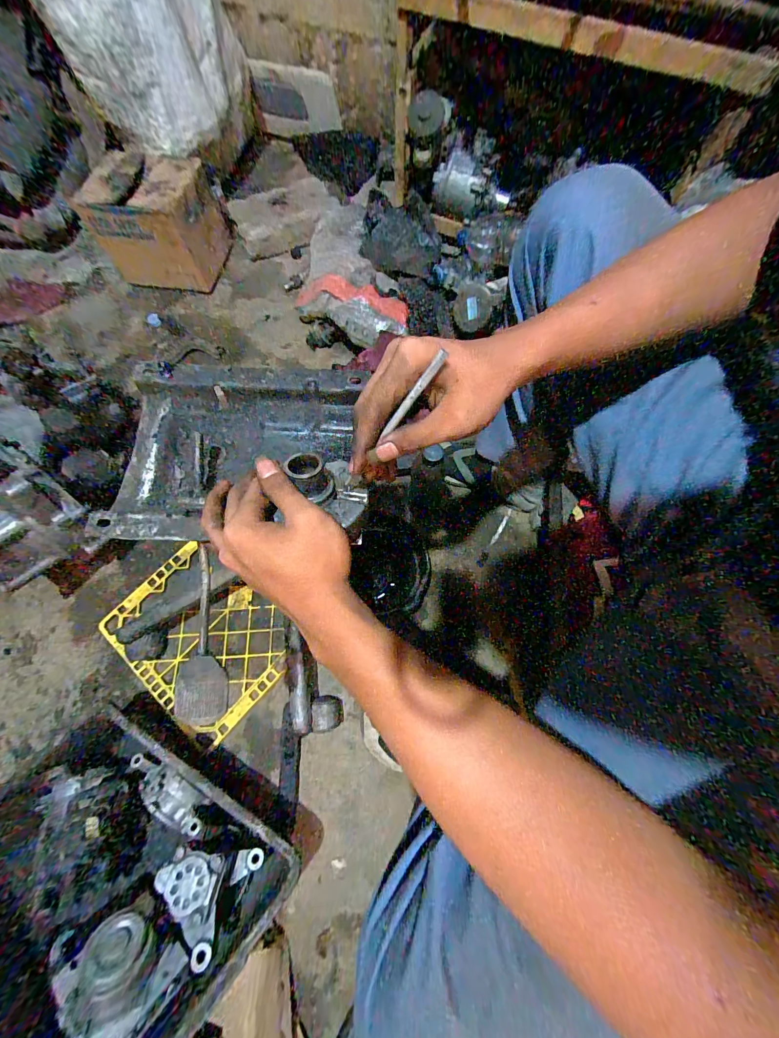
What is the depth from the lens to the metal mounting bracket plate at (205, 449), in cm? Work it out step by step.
Edges: (87, 530), (364, 375)
Actual size parallel to the image plane ≈ 29.8 cm
Apparent size = √((364 − 87)² + (530 − 375)²) = 317 px
Focal length ≈ 350 px
Distance from the camera = focal length × actual size / apparent size = 350 × 29.8 / 317 = 32.9 cm
